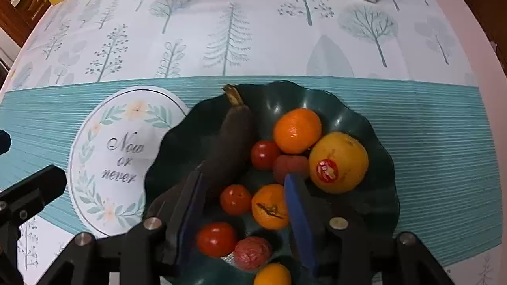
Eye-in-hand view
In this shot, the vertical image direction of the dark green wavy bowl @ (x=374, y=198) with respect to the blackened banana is down.
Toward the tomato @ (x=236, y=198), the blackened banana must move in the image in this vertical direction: down.
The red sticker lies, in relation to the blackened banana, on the right side of it in the image.
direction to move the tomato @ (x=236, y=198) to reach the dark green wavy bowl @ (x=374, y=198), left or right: right
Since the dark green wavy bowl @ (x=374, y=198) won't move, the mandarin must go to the right in the image to meet it.
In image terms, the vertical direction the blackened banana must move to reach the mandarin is down.
